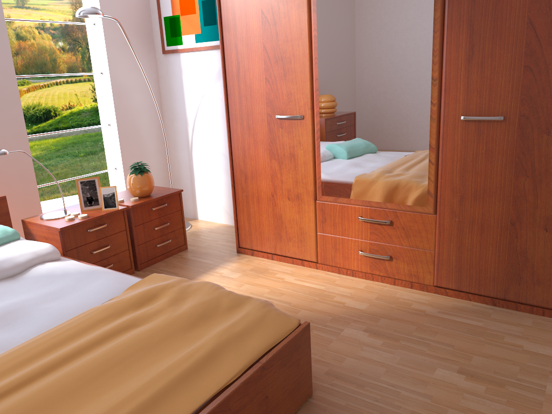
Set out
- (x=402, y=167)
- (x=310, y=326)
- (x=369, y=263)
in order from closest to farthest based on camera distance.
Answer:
(x=310, y=326) < (x=402, y=167) < (x=369, y=263)

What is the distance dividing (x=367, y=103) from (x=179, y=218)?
151 centimetres

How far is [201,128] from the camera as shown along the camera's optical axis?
371 cm

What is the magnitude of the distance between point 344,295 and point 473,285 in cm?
64

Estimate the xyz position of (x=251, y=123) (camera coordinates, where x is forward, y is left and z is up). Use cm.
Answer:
(286, 15, 50)

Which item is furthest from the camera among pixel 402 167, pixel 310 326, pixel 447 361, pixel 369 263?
pixel 369 263

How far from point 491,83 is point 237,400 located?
1.67 m

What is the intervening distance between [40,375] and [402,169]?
1797mm

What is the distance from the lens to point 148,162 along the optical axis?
3.85 metres

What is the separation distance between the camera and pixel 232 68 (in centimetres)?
284

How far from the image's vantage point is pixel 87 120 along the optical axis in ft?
17.0

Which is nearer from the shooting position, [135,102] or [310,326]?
[310,326]

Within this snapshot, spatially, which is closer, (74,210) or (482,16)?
(482,16)

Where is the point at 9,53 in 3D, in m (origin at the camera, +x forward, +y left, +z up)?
(2.87, 1.60, 0.92)

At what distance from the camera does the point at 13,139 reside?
295cm

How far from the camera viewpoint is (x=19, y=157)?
2.99 m

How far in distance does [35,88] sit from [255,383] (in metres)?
4.48

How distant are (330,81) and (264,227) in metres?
1.00

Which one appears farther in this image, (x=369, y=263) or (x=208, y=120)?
(x=208, y=120)

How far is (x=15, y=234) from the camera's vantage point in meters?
2.40

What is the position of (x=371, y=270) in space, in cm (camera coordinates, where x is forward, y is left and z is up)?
(267, -53, -35)

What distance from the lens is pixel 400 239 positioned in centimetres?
252

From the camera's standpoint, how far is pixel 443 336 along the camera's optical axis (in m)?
2.09
